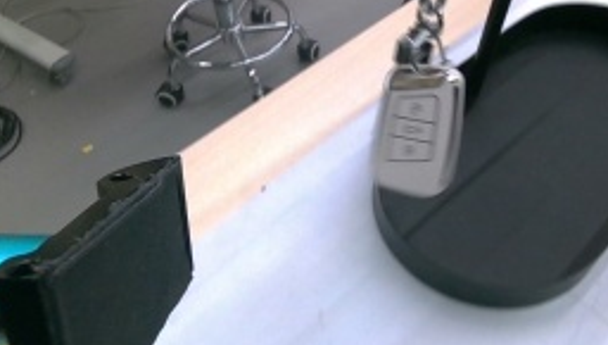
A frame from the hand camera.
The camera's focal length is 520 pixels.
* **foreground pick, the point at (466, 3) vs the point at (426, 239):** point at (426, 239)
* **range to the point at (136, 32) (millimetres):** 1509
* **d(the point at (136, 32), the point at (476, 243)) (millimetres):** 1401
